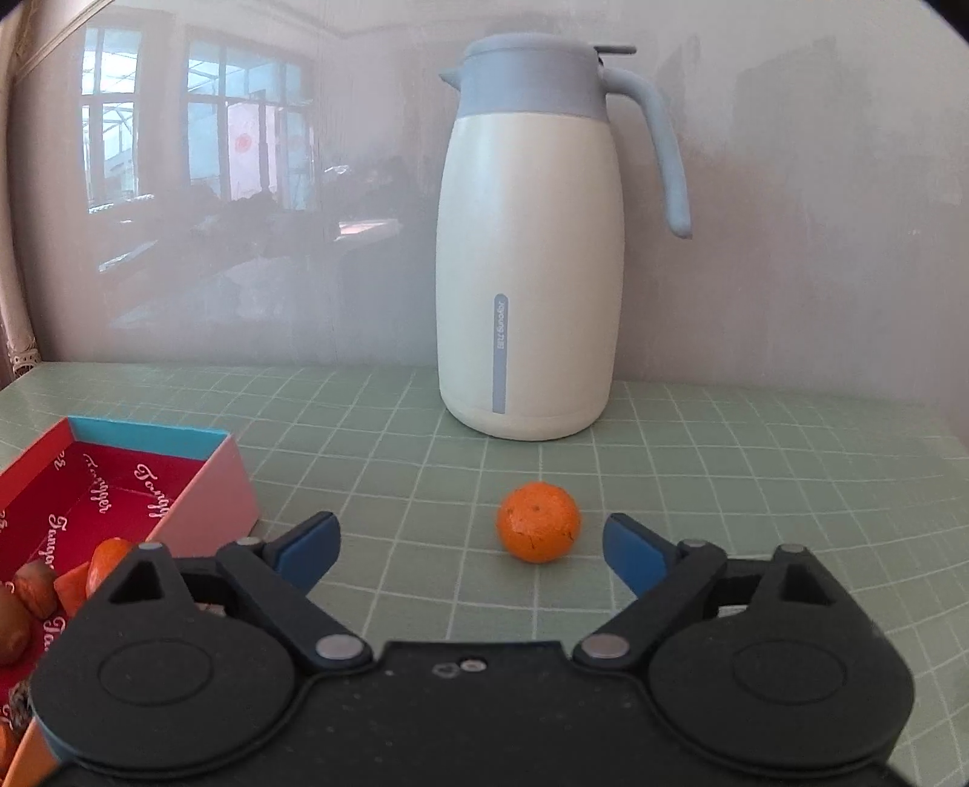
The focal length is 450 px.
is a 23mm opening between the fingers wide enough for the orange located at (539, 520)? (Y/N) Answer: N
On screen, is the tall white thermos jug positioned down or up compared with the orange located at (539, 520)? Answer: up
